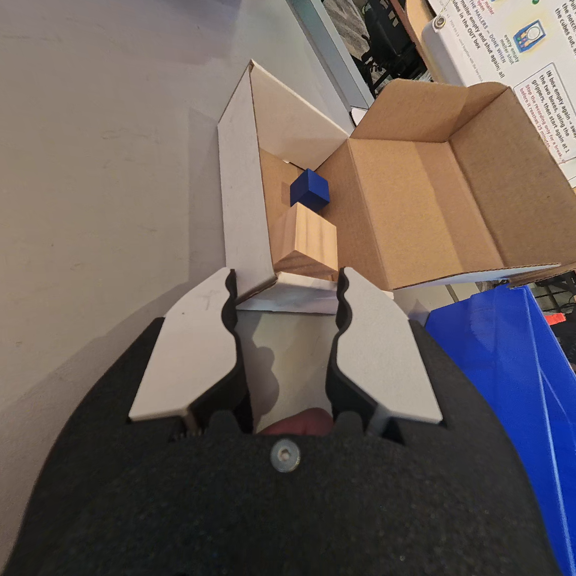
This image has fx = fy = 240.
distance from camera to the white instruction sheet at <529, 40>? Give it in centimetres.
Roughly 26.8 cm.

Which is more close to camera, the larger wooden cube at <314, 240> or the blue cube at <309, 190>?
I'd say the larger wooden cube.

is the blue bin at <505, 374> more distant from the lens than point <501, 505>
yes

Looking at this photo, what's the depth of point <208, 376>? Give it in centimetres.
It's 6.9 cm away.

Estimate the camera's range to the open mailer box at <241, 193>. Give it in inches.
That's 5.8 in.

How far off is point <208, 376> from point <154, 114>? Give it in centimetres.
Somewhere around 18.2 cm.

